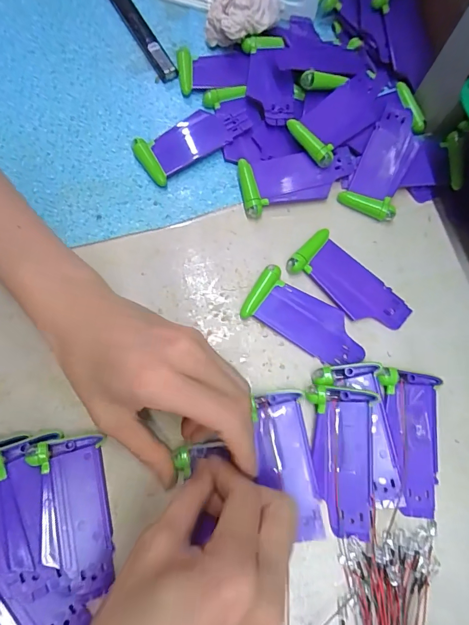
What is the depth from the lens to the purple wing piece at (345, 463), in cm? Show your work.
Opposite edges: (341, 386), (337, 537)
Real size across the view ≈ 9.5 cm
Size in pixels = √((341 − 337)² + (537 − 386)²) = 151 px
Focal length ≈ 350 px
Distance from the camera = focal length × real size ÷ size in pixels = 350 × 9.5 ÷ 151 = 22.0 cm
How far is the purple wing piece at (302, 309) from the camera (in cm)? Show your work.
Opposite edges: (251, 288), (365, 353)
Real size across the view ≈ 9.3 cm
Size in pixels = √((365 − 251)² + (353 − 288)²) = 131 px
Distance from the camera = focal length × real size ÷ size in pixels = 350 × 9.3 ÷ 131 = 24.8 cm
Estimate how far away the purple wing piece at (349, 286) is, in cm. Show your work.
Opposite edges: (304, 243), (396, 329)
Real size across the view ≈ 9.3 cm
Size in pixels = √((396 − 304)² + (329 − 243)²) = 126 px
Distance from the camera = focal length × real size ÷ size in pixels = 350 × 9.3 ÷ 126 = 25.8 cm
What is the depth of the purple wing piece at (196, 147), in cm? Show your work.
Opposite edges: (149, 177), (245, 112)
Real size across the view ≈ 9.1 cm
Size in pixels = √((245 − 149)² + (177 − 112)²) = 116 px
Distance from the camera = focal length × real size ÷ size in pixels = 350 × 9.1 ÷ 116 = 27.5 cm
